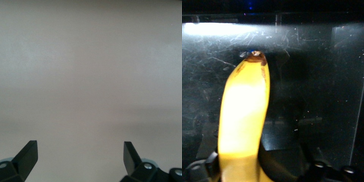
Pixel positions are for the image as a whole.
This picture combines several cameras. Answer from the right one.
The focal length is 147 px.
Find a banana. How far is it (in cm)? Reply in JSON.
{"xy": [243, 114], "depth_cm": 10.5}
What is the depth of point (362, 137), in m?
0.16
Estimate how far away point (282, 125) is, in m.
0.15
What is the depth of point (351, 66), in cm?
13.9
